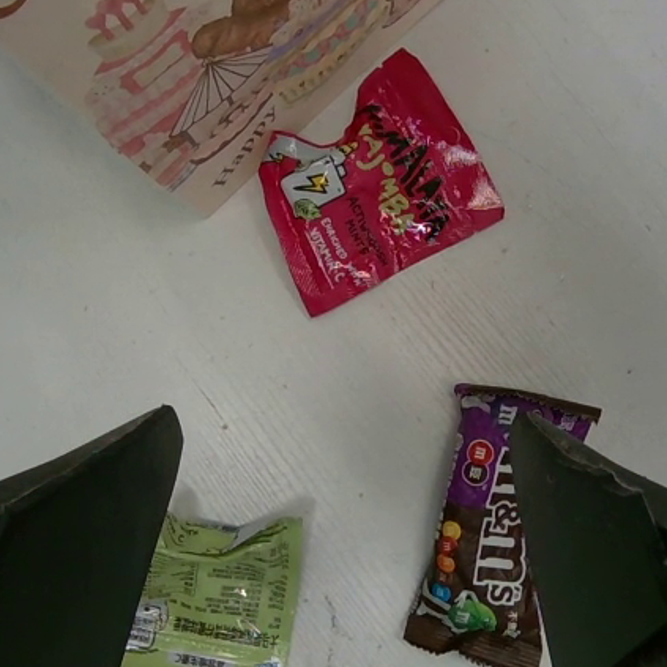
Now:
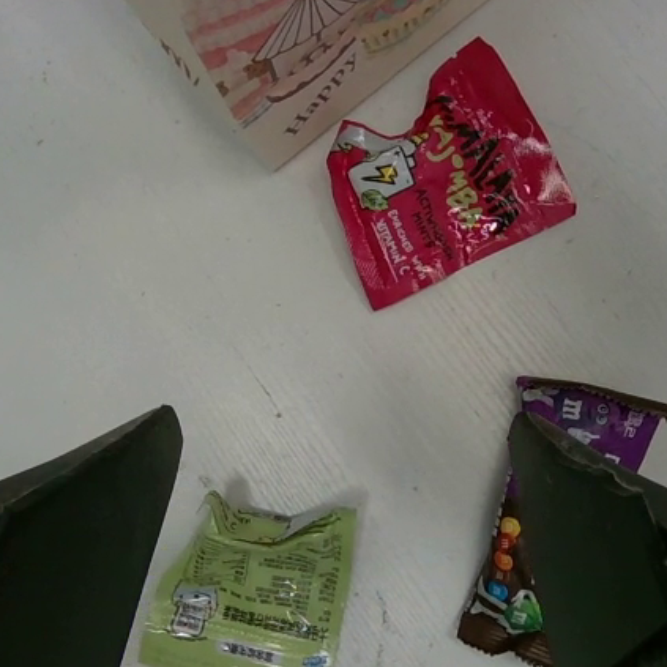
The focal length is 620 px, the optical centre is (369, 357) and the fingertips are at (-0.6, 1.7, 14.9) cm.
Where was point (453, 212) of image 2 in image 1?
[385, 218]
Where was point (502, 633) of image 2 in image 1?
[447, 632]
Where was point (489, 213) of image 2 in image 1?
[421, 219]
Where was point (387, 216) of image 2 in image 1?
[320, 225]
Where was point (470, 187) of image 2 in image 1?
[401, 194]
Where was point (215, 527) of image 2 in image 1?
[162, 541]
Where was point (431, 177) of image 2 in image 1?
[362, 185]
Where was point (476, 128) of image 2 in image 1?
[406, 136]
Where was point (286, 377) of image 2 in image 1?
[231, 389]
